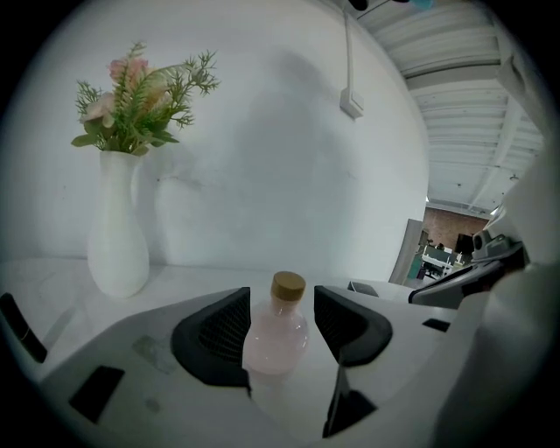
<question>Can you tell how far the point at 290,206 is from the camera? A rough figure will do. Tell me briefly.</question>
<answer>It's 30 cm away.</answer>
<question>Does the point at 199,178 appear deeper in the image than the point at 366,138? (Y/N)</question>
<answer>N</answer>
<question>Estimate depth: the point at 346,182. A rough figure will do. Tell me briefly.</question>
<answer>36 cm, roughly.</answer>
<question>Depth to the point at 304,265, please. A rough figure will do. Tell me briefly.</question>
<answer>36 cm or so.</answer>
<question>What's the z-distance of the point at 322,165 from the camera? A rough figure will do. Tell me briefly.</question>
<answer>The point at 322,165 sits about 31 cm away.</answer>
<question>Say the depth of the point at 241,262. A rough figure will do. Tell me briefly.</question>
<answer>28 cm or so.</answer>
